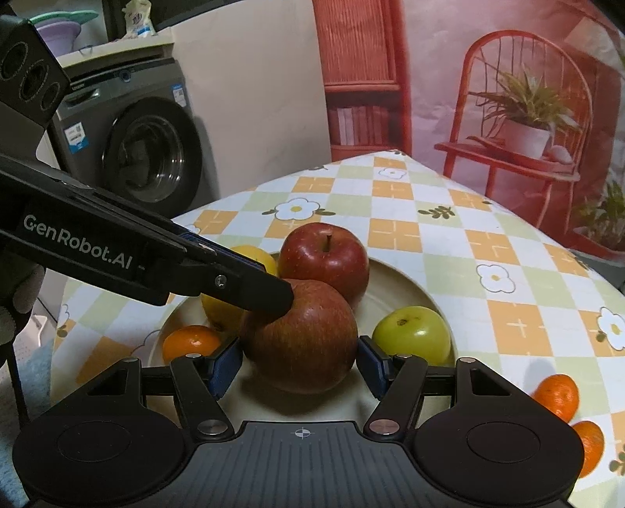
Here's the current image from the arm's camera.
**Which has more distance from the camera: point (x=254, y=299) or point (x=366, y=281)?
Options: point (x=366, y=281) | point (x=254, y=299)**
point (x=366, y=281)

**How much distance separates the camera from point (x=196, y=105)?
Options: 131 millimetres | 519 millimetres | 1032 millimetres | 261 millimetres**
1032 millimetres

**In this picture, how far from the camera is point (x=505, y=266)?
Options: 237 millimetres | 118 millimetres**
237 millimetres

